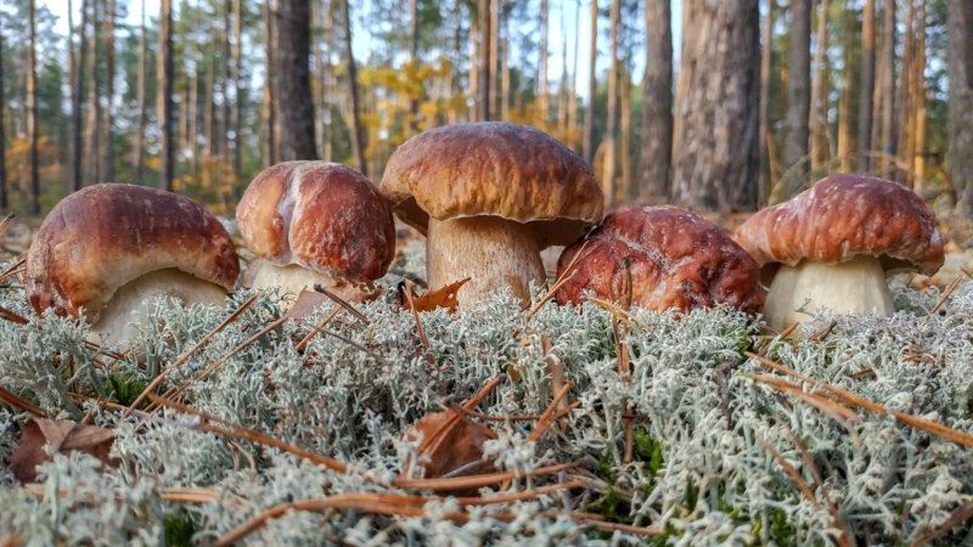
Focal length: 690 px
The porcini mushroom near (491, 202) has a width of 3.8 inches.
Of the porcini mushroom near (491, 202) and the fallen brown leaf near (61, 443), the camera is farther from the porcini mushroom.
